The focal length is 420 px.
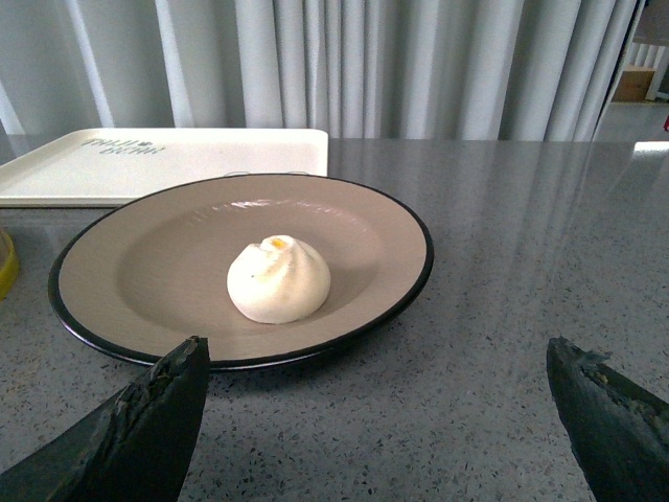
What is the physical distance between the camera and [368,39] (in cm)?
58.6

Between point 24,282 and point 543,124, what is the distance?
698 mm

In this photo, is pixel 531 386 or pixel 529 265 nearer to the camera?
pixel 531 386

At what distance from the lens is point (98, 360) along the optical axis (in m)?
0.234

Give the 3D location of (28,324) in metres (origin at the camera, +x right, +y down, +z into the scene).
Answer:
(-0.193, 0.043, 0.260)

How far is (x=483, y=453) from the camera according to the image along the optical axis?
0.186 metres

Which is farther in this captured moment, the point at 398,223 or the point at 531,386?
the point at 398,223

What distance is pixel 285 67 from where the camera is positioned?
600mm

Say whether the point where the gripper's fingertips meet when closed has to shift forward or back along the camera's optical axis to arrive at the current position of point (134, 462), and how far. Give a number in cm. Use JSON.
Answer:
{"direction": "back", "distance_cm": 3.0}

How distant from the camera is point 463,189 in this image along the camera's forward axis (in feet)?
1.555

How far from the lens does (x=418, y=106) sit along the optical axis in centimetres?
64.9

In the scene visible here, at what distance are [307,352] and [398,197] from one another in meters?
0.303

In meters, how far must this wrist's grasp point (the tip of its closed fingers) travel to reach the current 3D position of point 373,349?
0.147

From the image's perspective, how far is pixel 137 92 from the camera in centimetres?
64.8

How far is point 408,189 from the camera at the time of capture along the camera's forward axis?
1.538ft

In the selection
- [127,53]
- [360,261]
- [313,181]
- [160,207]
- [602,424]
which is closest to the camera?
[602,424]

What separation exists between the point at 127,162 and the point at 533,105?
1.972ft

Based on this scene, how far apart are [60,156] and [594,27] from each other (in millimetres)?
753

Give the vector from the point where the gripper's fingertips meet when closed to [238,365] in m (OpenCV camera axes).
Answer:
(-0.047, 0.022, 0.069)

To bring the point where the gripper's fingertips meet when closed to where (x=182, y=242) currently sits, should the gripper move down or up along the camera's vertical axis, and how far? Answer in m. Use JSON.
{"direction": "up", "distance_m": 0.033}

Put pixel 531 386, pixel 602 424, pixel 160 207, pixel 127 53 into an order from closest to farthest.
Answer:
pixel 602 424, pixel 531 386, pixel 160 207, pixel 127 53

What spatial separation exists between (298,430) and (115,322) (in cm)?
10.1

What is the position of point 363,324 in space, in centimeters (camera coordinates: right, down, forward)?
(1.3, 3.1, 19.0)

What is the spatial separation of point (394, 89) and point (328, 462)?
0.594m

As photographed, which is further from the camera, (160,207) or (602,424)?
(160,207)

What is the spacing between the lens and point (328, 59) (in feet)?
1.955

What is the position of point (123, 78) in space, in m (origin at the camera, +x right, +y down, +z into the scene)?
(-0.321, -0.270, 0.628)
